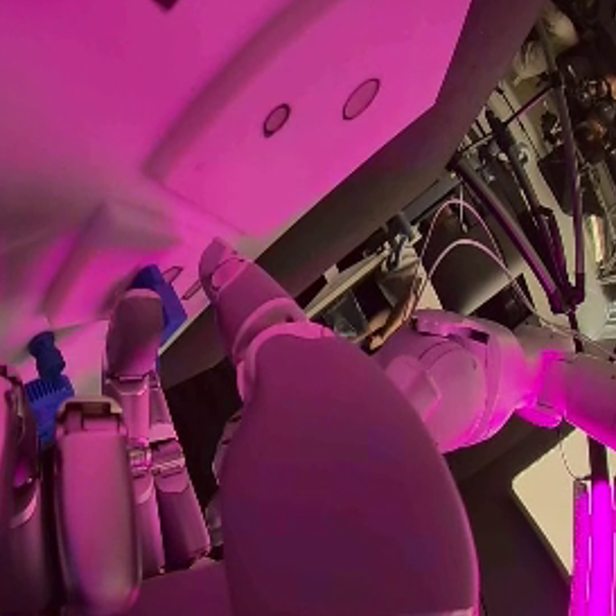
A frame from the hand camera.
Euclidean the task board at pixel (23, 145)–pixel (32, 362) ... 10 cm
Euclidean pixel (111, 192)–pixel (335, 120) ... 10 cm
Euclidean pixel (418, 136)–pixel (21, 226) ... 32 cm
Euclidean pixel (73, 143)–pixel (134, 95) ... 2 cm
depth at the task board at pixel (23, 145) ... 5 cm
